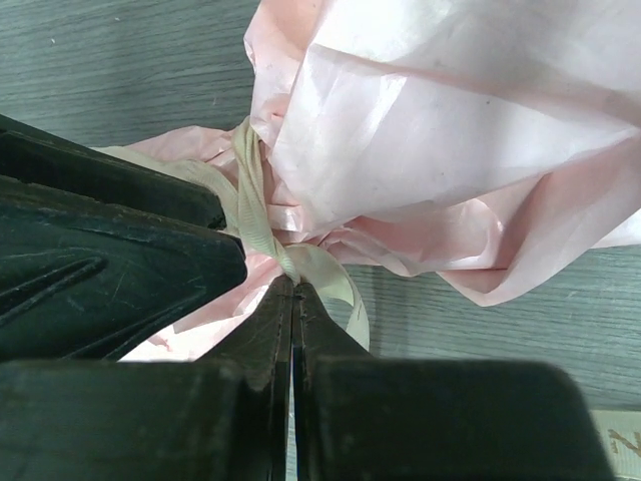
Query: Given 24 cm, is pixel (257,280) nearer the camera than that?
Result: Yes
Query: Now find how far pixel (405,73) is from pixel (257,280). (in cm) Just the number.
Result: 8.5
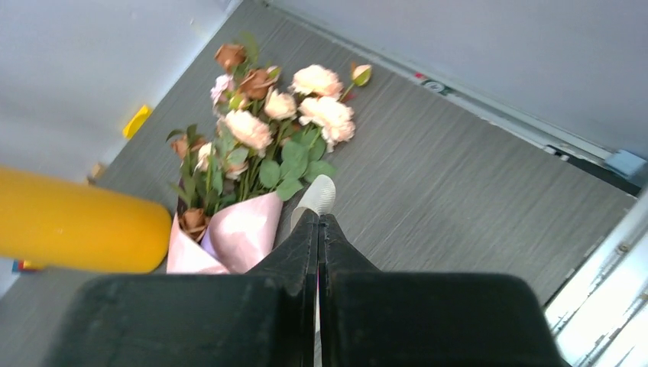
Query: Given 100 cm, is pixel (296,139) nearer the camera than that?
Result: Yes
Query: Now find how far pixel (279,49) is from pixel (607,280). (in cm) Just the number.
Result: 54.4
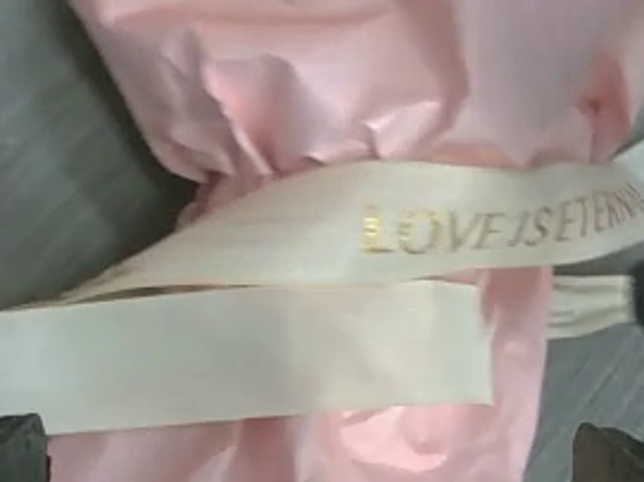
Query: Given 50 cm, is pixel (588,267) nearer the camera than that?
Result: Yes
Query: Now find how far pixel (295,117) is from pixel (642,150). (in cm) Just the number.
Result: 15.4
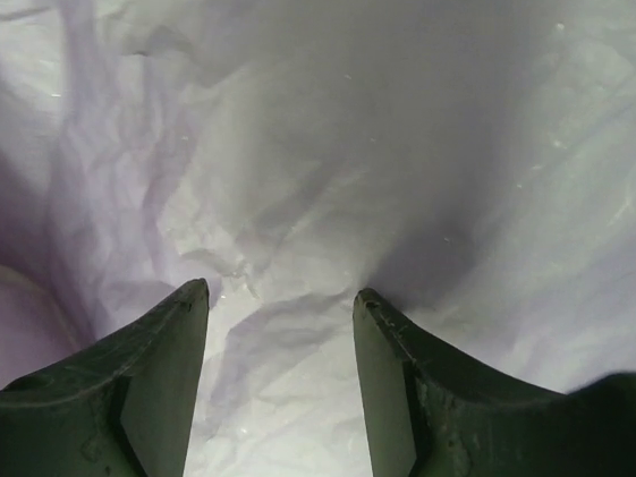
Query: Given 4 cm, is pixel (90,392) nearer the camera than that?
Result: No
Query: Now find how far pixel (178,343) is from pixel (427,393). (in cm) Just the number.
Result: 5.8
